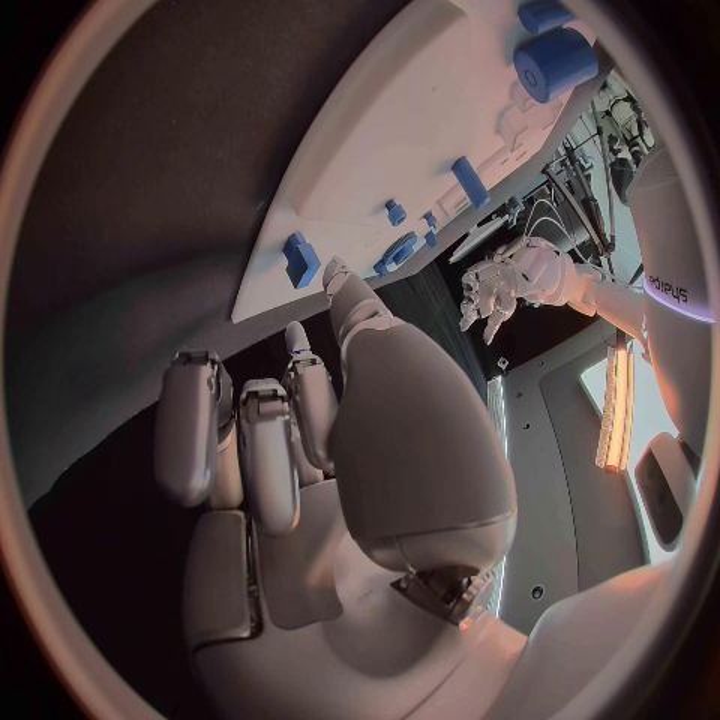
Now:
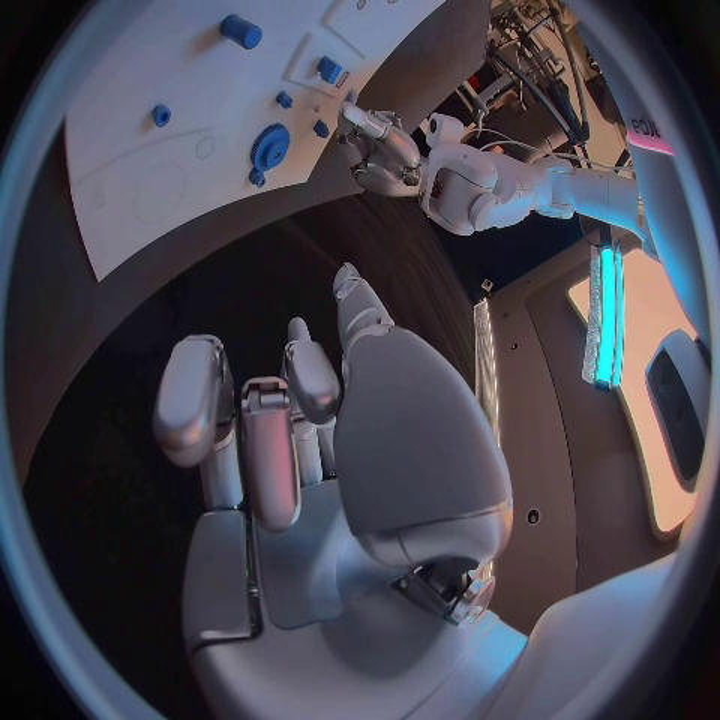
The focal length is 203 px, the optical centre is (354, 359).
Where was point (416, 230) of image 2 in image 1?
[443, 305]
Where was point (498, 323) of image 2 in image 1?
[512, 402]
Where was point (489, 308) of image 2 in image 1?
[503, 386]
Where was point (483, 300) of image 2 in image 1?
[497, 377]
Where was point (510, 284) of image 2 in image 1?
[525, 364]
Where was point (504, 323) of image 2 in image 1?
[518, 402]
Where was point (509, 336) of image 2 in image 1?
[521, 416]
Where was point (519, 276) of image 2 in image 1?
[534, 357]
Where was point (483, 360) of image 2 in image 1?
[495, 437]
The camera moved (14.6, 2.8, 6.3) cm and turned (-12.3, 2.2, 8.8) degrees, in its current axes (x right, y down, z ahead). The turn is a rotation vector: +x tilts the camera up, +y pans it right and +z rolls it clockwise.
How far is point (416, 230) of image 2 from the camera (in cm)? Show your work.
In image 1: (443, 305)
Lens distortion: too large to triangulate
Depth ≈ 185.7 cm
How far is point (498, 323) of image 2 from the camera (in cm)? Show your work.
In image 1: (512, 402)
Lens distortion: too large to triangulate
Depth ≈ 206.6 cm
